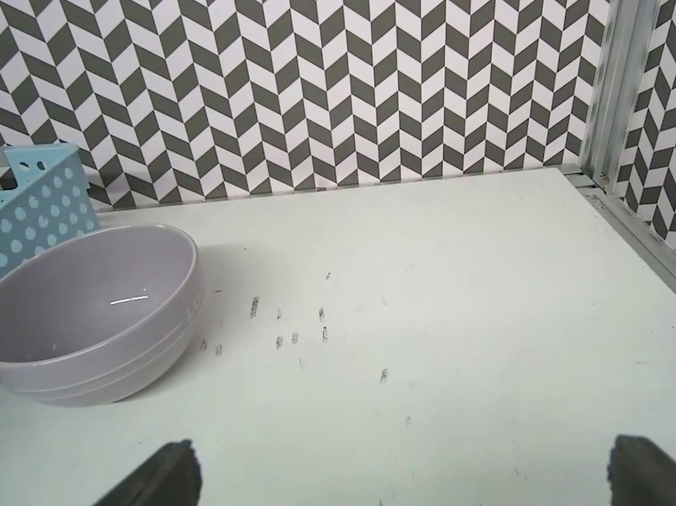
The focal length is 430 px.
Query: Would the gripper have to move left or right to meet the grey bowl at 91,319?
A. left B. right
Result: A.
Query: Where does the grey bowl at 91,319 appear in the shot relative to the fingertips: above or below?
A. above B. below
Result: A.
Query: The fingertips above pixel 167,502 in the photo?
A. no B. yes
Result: B.
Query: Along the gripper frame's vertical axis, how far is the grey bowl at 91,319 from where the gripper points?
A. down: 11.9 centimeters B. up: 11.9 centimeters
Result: A.
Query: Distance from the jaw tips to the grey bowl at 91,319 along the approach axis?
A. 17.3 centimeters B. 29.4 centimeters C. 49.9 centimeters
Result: A.
